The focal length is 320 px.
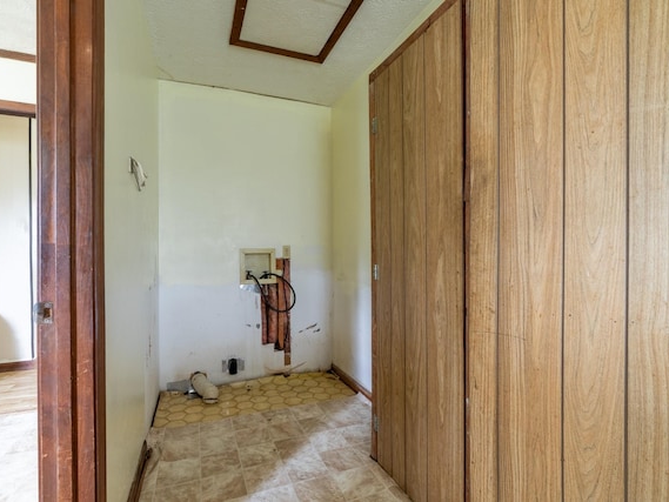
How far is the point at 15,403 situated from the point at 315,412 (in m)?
2.21

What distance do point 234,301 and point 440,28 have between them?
7.91 feet

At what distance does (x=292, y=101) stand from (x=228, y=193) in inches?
41.9

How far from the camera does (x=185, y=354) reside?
8.67 ft

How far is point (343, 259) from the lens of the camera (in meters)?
2.91

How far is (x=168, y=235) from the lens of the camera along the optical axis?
260cm

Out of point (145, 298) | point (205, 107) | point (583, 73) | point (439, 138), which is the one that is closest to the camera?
point (583, 73)

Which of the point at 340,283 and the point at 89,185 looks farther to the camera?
the point at 340,283

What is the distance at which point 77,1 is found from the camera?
95cm

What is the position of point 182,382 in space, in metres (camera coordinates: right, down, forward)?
(-1.26, 1.09, 2.62)

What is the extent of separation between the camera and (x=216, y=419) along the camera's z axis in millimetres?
2197

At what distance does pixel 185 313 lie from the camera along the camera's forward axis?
2651 millimetres

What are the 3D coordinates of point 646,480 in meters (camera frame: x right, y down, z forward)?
(0.70, 0.52, 0.75)

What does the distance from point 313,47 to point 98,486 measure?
2.53m

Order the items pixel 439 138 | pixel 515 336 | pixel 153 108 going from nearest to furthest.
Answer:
pixel 515 336, pixel 439 138, pixel 153 108

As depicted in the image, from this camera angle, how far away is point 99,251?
103 cm

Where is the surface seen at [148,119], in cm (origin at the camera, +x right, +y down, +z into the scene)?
(-124, -88, 210)

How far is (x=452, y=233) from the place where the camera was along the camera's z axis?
129 centimetres

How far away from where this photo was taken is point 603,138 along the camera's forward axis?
0.82 m

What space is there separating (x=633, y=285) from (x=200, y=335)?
108 inches

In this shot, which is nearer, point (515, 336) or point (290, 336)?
point (515, 336)

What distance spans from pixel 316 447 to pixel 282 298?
4.38ft

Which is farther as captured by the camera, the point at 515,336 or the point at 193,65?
the point at 193,65
